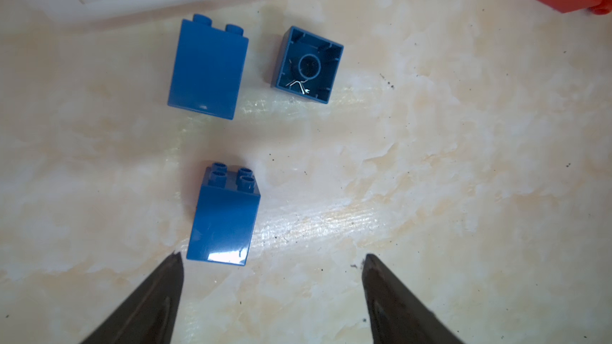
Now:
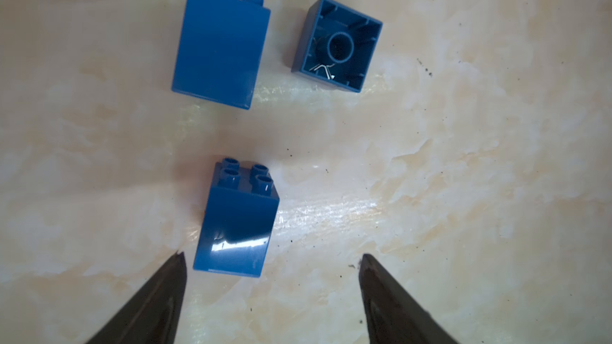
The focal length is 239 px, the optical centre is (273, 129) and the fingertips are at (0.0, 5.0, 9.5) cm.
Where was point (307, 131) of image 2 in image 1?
[286, 138]
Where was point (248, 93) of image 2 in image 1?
[231, 106]
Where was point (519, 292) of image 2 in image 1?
[488, 282]
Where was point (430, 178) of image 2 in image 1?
[398, 177]
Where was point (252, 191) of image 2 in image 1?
[237, 189]
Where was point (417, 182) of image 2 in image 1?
[387, 181]
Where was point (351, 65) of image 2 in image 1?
[320, 80]
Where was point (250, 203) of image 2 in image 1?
[236, 199]
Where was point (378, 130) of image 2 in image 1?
[349, 136]
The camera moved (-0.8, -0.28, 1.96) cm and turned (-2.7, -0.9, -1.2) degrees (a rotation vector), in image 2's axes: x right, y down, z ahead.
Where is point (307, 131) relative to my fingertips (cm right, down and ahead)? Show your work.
In image 1: (286, 138)
Lens distortion: small
With the camera's turn undone = (286, 138) rotated by (2.7, 0.9, 1.2) degrees = (290, 127)
Parallax in x = 290 - 307 = -17 px
Pixels from centre = 290 - 273 = 17 px
Depth = (focal length * move right - pixels from centre * move ahead) / parallax = (239 * (-0.8) - 17 * 1.96) / (-17) = (-191.2 - 33.32) / (-17) = -224.52 / (-17) = 13.2 cm
Right of the camera = (x - centre x) * depth / focal length = (307 - 273) * 13.2 / 239 = 1.9 cm
Down from the camera = (y - centre y) * depth / focal length = (131 - 129) * 13.2 / 239 = 0.1 cm
From the fingertips = (right, down, depth) - fingertips = (1.9, 0.1, 13.2) - (0.0, 5.0, 9.5) = (1.9, -4.9, 3.7) cm
Between the fingers? no
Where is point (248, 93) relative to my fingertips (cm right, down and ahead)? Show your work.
In image 1: (231, 106)
Lens distortion: small
With the camera's turn undone = (231, 106) rotated by (2.7, 0.9, 1.2) degrees = (235, 94)
Parallax in x = 235 - 248 = -13 px
Pixels from centre = 235 - 273 = -38 px
Depth = (focal length * move right - pixels from centre * move ahead) / parallax = (239 * (-0.8) - (-38) * 1.96) / (-13) = (-191.2 - (-74.48)) / (-13) = -116.72 / (-13) = 9.0 cm
Right of the camera = (x - centre x) * depth / focal length = (248 - 273) * 9.0 / 239 = -0.9 cm
Down from the camera = (y - centre y) * depth / focal length = (93 - 129) * 9.0 / 239 = -1.4 cm
From the fingertips = (right, down, depth) - fingertips = (-0.9, -1.4, 9.0) - (0.0, 5.0, 9.5) = (-0.9, -6.4, -0.5) cm
Between the fingers? no
